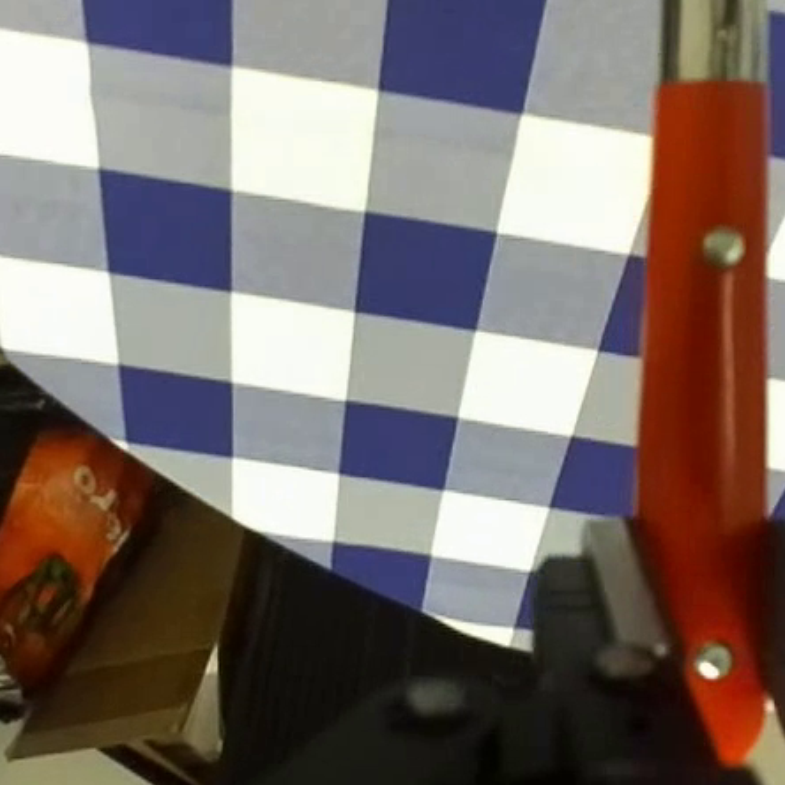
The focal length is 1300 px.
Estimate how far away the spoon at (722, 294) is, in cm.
16.0
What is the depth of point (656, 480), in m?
0.17
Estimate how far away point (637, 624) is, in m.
0.14
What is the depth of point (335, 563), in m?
0.55
